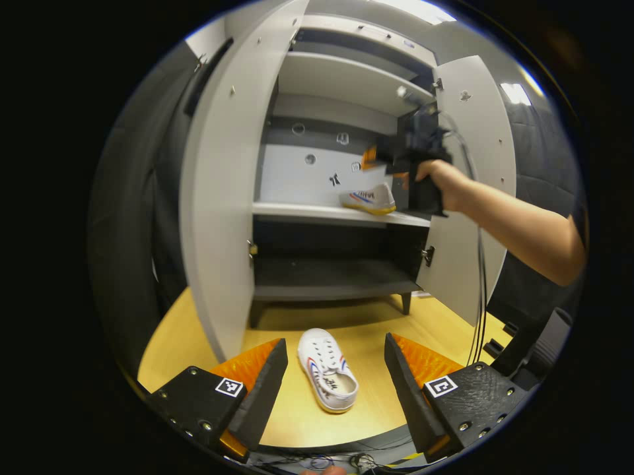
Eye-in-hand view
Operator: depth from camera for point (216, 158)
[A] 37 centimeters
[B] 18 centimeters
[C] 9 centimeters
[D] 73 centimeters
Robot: B
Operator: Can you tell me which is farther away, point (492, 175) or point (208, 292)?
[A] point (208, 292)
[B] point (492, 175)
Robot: B
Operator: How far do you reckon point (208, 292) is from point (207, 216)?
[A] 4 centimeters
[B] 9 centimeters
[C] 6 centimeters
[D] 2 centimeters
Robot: B
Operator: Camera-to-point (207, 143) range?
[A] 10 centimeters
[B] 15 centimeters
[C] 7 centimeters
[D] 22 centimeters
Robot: B
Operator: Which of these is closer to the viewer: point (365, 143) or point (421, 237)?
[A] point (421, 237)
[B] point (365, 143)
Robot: A
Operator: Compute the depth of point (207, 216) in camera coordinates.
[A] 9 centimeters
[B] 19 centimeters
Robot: B
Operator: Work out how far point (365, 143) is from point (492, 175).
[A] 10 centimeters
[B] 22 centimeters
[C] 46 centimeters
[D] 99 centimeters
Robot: C
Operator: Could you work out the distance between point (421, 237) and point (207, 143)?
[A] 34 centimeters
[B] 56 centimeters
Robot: B
